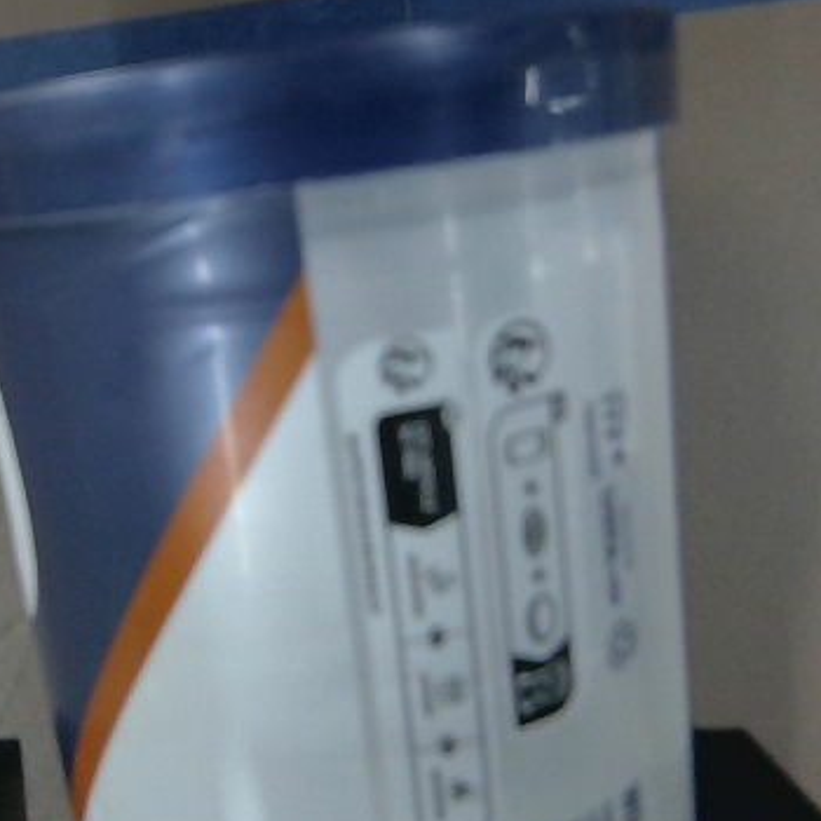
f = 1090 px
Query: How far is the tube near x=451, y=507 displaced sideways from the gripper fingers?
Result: Roughly 0.4 cm right for the tube near x=451, y=507.
